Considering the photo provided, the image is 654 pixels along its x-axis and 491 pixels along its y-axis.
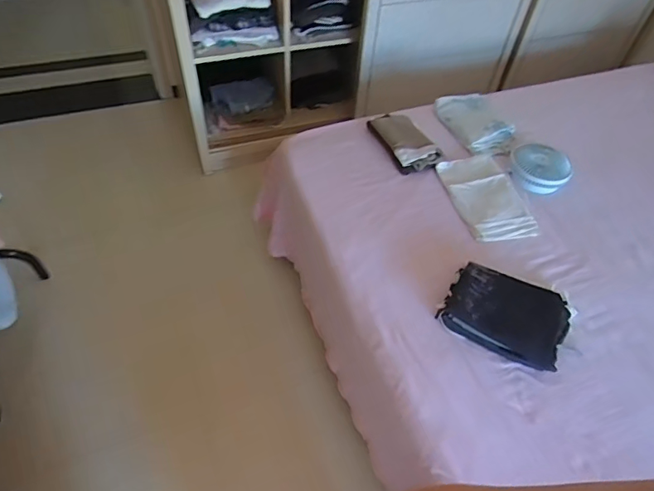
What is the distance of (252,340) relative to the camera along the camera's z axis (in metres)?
1.896

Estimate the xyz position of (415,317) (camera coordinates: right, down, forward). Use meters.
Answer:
(0.208, 0.168, 1.090)

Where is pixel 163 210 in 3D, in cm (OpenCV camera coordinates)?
(-70.3, -15.2, 203.1)

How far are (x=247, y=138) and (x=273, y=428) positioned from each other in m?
1.164

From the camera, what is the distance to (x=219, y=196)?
2.058 meters

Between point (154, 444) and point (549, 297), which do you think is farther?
point (154, 444)

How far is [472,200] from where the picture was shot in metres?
1.311

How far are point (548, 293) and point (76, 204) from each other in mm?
1766

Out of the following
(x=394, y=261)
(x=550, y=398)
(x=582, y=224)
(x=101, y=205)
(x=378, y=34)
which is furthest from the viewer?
(x=101, y=205)

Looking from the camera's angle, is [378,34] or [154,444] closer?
[154,444]

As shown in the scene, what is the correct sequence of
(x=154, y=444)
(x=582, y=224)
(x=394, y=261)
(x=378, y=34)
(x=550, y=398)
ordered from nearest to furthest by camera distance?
1. (x=550, y=398)
2. (x=394, y=261)
3. (x=582, y=224)
4. (x=154, y=444)
5. (x=378, y=34)

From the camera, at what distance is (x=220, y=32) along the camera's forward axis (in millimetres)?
1703

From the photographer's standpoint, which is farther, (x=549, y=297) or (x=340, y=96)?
(x=340, y=96)

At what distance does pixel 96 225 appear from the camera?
76.43 inches

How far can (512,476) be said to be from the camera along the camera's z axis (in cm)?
90.9

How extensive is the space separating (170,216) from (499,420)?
1566mm

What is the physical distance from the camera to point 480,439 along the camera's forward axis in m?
0.934

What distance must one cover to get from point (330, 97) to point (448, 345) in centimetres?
132.3

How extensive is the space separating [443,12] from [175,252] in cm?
145.8

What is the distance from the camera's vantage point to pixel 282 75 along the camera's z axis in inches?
74.07

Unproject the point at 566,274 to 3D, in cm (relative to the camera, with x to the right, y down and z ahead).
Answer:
(60.7, 7.4, 116.7)

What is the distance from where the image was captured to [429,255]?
1208mm

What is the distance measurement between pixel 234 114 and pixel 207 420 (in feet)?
3.871
